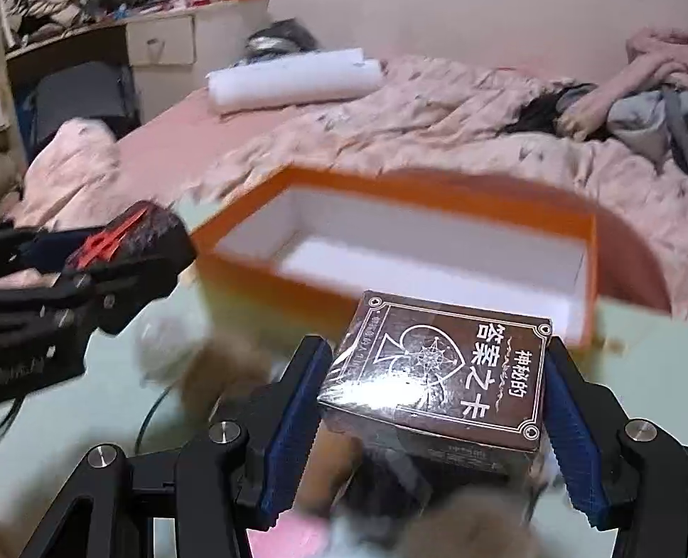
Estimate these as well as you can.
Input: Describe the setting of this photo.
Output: It is a cluttered bedroom, with a pale green table in front of an unmade bed.
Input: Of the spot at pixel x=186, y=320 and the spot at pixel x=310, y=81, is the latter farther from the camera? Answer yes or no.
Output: Yes
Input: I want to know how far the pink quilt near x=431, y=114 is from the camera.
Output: ~35.5 inches
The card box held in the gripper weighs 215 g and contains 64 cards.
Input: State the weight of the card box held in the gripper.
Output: The card box weighs 215 g.
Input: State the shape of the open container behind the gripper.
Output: Rectangular box
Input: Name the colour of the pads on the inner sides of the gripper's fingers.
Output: Dark blue
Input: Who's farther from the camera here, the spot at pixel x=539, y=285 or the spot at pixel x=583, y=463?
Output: The spot at pixel x=539, y=285
